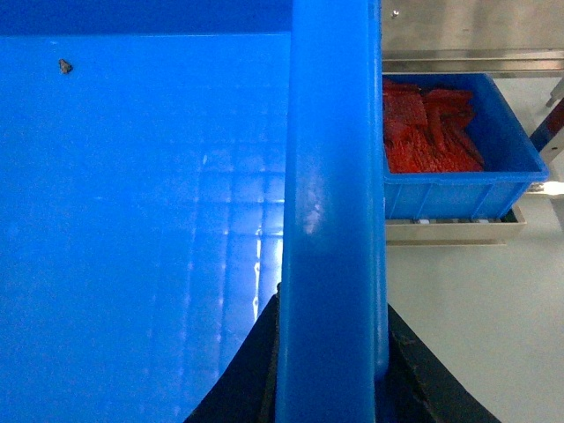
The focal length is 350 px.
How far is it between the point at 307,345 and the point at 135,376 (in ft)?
0.62

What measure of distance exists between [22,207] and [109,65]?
12.2 cm

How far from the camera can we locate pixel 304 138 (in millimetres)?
68

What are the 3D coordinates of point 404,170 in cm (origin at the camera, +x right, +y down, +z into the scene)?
(28.2, -11.6, 85.0)

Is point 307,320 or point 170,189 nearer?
point 307,320

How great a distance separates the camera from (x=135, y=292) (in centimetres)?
22.3

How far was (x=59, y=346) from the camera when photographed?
0.730 ft

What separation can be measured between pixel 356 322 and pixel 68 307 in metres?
0.23

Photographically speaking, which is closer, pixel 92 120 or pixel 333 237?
pixel 333 237

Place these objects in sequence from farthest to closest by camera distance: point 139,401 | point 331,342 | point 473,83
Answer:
1. point 473,83
2. point 139,401
3. point 331,342

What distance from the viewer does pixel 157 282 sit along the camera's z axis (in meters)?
0.23

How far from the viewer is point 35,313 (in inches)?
9.01

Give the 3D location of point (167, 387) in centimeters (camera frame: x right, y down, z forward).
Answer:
(-7.1, 10.0, 20.7)

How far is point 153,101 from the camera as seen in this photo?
256mm

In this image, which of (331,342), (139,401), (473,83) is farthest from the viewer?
(473,83)

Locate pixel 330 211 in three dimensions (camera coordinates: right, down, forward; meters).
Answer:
(0.008, -0.001, 0.066)

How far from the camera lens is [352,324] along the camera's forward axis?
0.204 ft

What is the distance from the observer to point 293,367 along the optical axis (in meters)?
0.06

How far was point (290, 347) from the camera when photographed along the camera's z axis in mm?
61

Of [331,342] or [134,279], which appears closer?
[331,342]

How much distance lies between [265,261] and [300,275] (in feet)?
0.56

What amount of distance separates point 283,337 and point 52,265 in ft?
0.76

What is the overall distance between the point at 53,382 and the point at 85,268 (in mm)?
71
